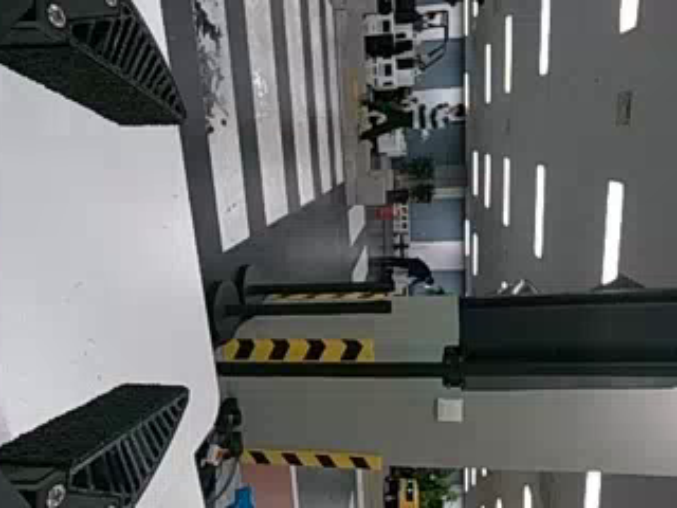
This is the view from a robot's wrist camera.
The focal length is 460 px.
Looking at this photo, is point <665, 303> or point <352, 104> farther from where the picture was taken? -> Point <352, 104> is more distant.
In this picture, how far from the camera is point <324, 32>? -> Around 17.3 feet.
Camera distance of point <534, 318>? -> Approximately 4.8 feet.
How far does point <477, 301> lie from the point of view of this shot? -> Estimated at 5.0 feet.
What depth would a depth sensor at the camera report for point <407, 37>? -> Roughly 29.8 feet from the viewpoint.
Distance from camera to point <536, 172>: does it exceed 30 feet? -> No
